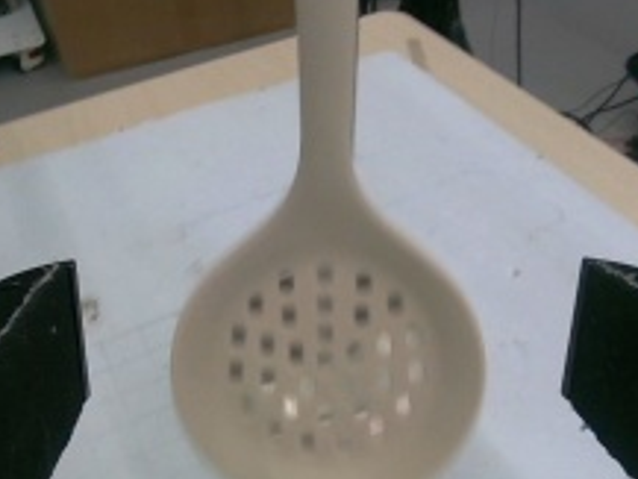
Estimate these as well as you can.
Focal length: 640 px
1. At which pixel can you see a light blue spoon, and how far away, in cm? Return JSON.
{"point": null, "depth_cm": null}
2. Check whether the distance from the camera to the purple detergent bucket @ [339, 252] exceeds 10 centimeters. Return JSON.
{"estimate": null}
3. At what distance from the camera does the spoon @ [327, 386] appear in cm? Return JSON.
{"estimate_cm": 20.8}
